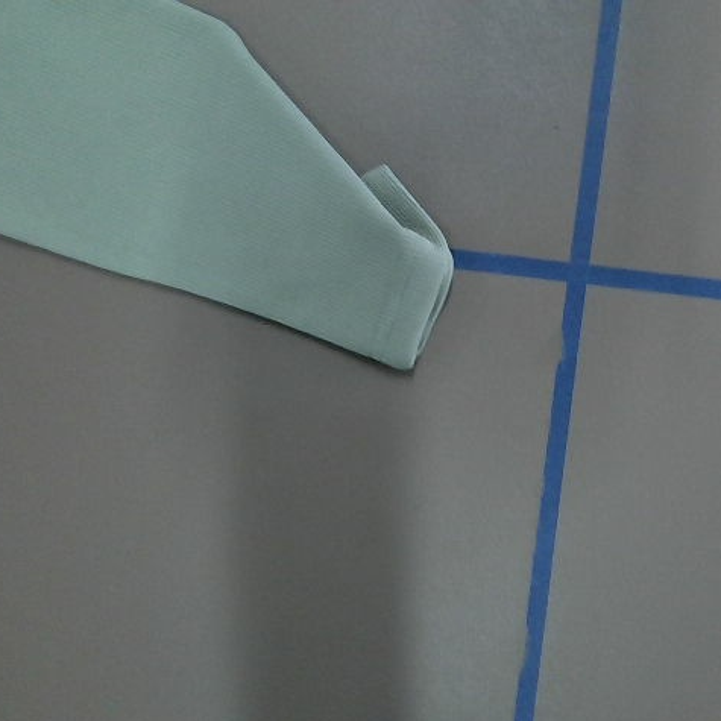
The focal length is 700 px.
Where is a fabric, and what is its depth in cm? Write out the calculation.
Location: (146, 152)
Edges: (166, 285), (245, 50)
Span in the image = √((245 - 166)² + (285 - 50)²) = 248 px
True span ≈ 12.6 cm
Depth = focal length × true span / span in the image = 700 × 12.6 / 248 = 35.6 cm
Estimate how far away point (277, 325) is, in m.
0.367
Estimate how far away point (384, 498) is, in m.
0.370
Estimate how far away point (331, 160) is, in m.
0.351
